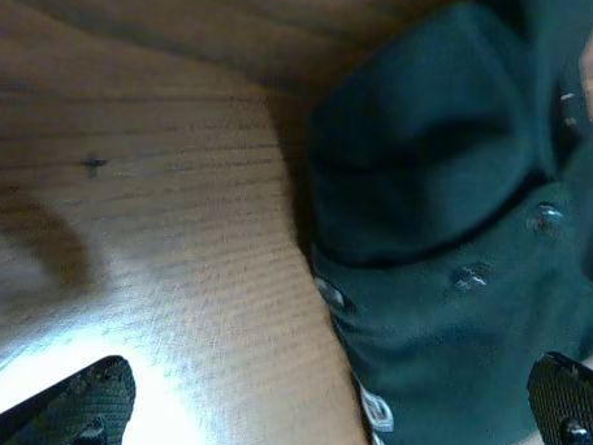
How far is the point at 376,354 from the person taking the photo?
14.0 cm

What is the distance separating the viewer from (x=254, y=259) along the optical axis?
143 millimetres

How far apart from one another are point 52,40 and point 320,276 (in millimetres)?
94

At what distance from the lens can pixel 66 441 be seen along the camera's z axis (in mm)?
75

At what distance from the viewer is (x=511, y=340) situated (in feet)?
0.496

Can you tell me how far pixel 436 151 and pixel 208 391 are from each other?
0.105 metres

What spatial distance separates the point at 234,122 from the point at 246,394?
0.093 metres

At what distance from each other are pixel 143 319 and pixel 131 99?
0.202 ft

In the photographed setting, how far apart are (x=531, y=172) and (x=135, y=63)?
4.88 inches

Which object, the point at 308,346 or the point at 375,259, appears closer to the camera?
the point at 375,259

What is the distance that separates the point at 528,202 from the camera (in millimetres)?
131

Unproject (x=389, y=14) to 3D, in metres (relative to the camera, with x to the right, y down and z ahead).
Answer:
(0.035, -0.078, 0.157)

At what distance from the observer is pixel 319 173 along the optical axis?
0.123 meters

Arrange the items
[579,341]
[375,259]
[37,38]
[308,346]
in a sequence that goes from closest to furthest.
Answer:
[37,38], [375,259], [308,346], [579,341]

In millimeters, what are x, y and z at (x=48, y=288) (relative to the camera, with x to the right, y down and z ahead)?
(-63, 17, 113)

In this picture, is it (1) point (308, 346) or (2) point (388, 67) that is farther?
(1) point (308, 346)

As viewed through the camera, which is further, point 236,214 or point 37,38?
point 236,214

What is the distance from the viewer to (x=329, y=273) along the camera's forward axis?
0.131m

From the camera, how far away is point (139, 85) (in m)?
0.117

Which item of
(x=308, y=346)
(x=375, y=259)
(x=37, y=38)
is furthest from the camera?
(x=308, y=346)

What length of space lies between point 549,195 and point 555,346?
0.075 meters

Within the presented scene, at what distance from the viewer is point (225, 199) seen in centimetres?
13.4

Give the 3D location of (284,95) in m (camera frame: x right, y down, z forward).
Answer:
(-0.004, -0.041, 0.139)
